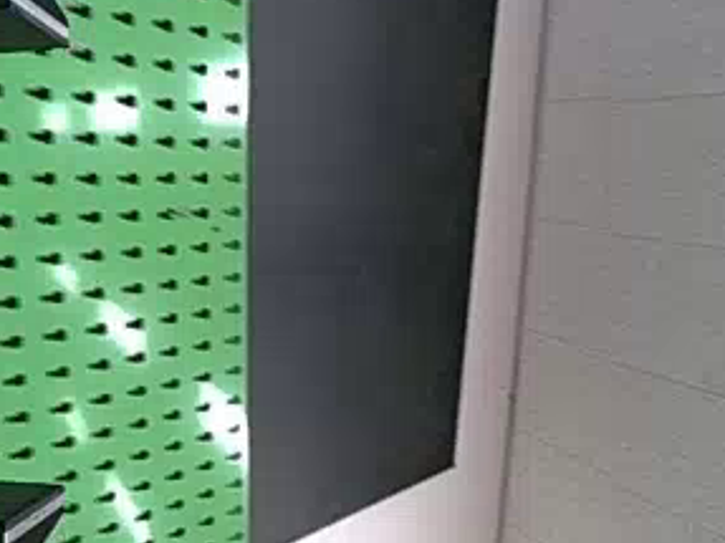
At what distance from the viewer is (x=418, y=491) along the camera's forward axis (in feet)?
4.410

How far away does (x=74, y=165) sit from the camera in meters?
0.648

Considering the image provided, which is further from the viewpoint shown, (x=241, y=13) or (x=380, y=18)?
(x=380, y=18)

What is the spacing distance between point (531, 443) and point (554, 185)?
692 mm

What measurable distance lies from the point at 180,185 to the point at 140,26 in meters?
0.206

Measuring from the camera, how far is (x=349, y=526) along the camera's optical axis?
1208mm

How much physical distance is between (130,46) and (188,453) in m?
0.581

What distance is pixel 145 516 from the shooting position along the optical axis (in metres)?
0.806

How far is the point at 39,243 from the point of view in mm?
639

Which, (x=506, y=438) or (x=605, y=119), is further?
(x=506, y=438)

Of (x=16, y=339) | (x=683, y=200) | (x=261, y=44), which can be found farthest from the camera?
(x=683, y=200)

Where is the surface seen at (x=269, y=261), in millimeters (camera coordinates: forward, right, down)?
(924, -160, -17)

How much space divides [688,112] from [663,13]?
0.213 meters

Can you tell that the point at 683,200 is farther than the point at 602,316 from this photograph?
No

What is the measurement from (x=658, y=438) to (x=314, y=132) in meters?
1.006

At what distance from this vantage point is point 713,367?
114.1cm

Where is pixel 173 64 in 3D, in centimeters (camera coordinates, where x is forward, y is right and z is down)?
(70.3, -25.1, -27.4)

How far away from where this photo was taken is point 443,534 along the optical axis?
4.747 feet

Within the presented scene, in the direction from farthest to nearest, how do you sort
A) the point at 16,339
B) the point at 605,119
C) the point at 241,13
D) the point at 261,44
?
the point at 605,119 > the point at 261,44 > the point at 241,13 > the point at 16,339

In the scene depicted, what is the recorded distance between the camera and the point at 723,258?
3.630 feet

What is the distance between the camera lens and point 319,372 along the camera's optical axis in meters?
1.046

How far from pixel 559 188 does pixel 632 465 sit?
2.215 ft

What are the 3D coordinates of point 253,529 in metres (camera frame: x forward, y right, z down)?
(1.020, -0.206, 0.485)
